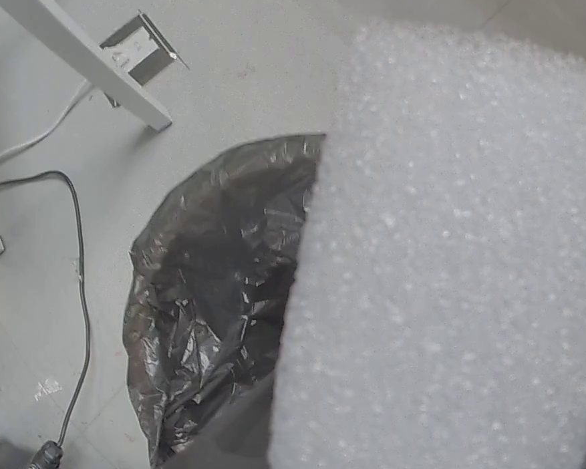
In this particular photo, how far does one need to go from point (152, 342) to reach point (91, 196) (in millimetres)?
356

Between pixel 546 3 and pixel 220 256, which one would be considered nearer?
pixel 220 256

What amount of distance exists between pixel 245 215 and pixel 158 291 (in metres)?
0.067

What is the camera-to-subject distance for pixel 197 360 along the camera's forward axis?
8.21 inches

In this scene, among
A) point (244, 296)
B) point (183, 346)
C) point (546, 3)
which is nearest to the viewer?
point (183, 346)

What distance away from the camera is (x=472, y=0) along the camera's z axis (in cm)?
43.6

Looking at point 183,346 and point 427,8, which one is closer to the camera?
point 183,346

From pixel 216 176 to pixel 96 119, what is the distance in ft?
1.278

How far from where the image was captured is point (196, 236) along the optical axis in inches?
8.29

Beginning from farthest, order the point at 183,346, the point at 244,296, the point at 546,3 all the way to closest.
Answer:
the point at 546,3 > the point at 244,296 > the point at 183,346

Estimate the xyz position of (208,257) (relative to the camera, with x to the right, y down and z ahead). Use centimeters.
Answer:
(-5.2, 1.5, 22.1)

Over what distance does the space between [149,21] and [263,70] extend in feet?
0.708

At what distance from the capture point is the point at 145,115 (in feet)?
1.370

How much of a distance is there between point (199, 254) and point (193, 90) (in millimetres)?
341

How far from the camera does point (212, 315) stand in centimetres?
22.1

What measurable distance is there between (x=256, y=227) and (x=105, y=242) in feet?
1.111

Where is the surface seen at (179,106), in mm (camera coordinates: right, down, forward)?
(-166, -169, 471)

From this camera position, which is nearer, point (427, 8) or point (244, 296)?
point (244, 296)

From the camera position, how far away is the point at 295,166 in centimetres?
19.9

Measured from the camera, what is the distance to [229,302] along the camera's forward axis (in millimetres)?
231

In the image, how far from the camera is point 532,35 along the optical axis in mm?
423

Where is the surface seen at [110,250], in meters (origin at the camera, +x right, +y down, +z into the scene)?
(-0.245, 0.029, 0.469)

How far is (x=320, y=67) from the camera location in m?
0.455
